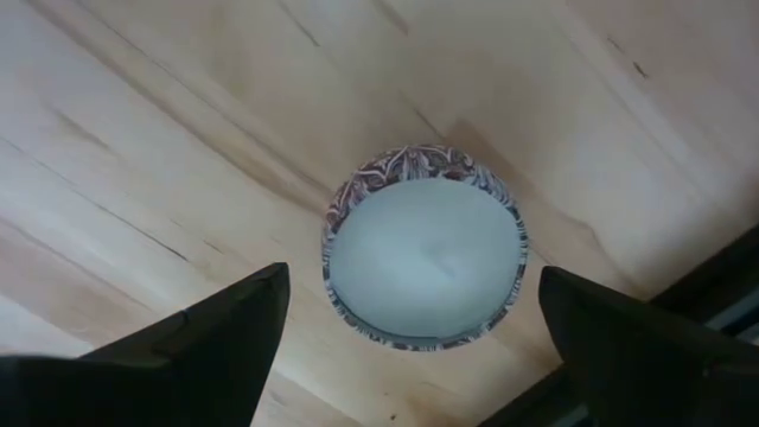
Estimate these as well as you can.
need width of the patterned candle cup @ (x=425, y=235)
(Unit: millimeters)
Best guess: 58 mm.

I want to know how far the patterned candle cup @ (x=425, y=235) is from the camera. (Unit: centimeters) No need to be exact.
Close to 11 cm.

